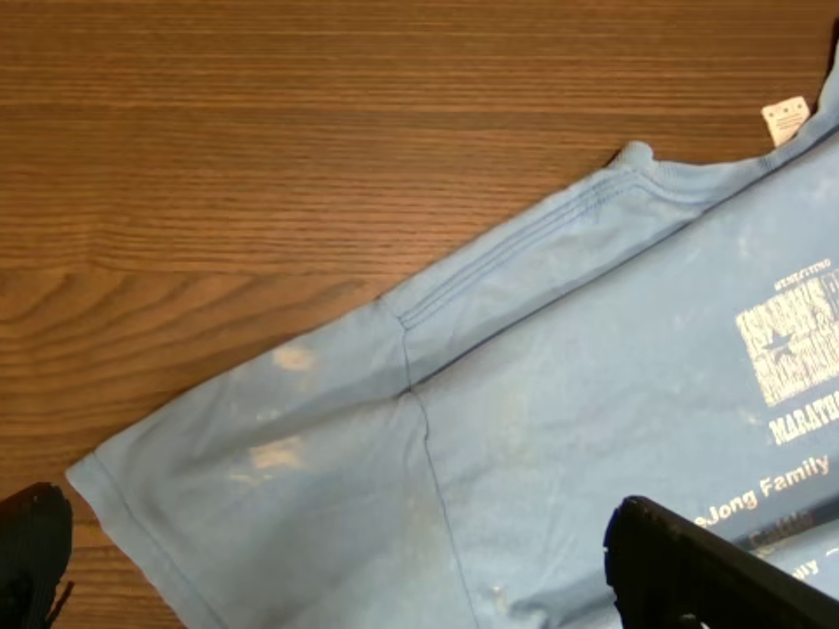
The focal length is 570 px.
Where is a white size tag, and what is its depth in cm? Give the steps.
Pixel: (785, 114)
Endpoints: (767, 128), (808, 111)
Size in pixels = √((808 - 767)² + (128 - 111)²) = 44 px
Physical size ≈ 2.5 cm
Distance from the camera = focal length · physical size / size in pixels = 570 · 2.5 / 44 = 32.4 cm
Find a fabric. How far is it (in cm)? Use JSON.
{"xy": [642, 350], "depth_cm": 29.0}
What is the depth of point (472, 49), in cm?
30.7
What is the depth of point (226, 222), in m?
0.291
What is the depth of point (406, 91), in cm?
30.3
